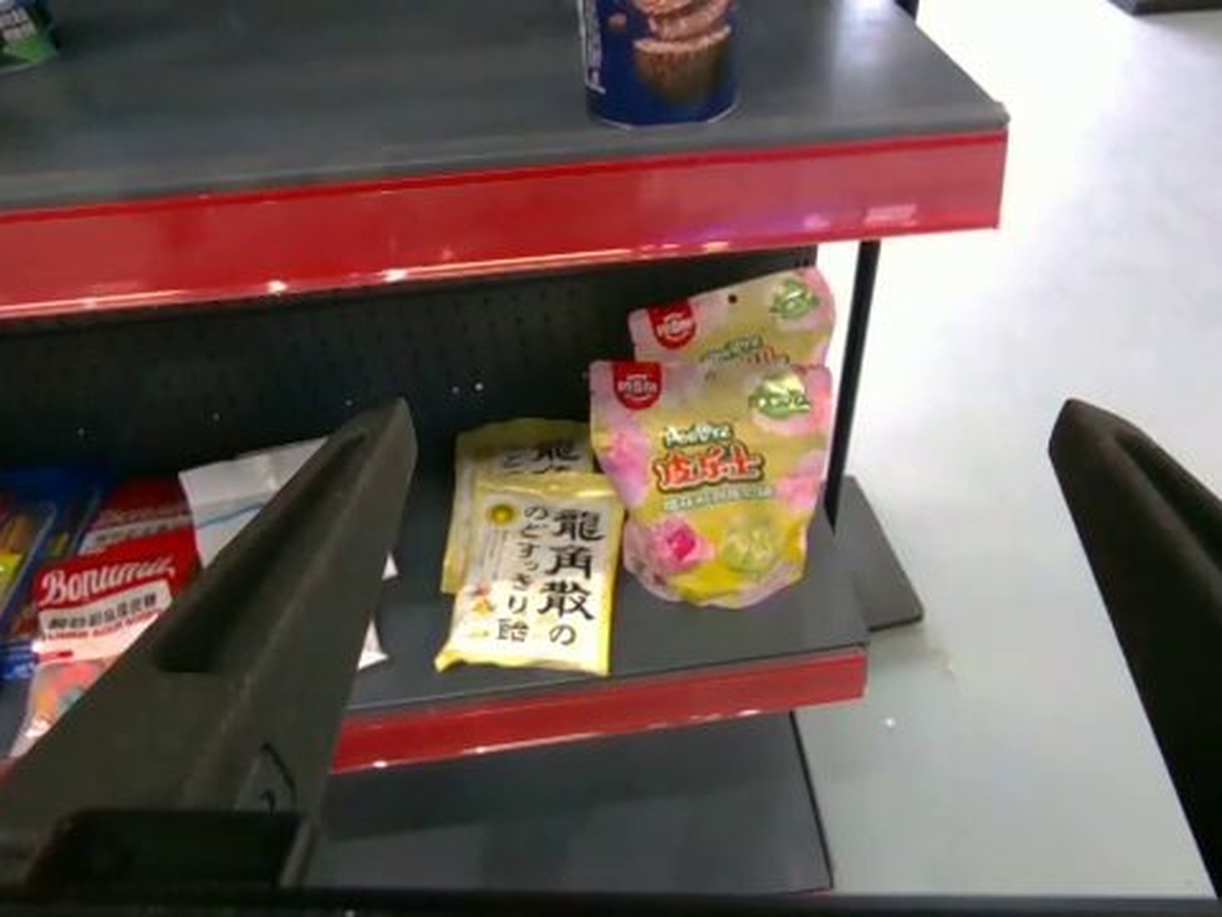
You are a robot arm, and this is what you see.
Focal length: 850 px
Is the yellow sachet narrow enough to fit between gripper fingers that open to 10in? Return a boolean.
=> True
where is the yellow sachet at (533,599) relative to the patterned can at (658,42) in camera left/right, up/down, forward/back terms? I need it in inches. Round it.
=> 4in left, 11in down, 14in forward
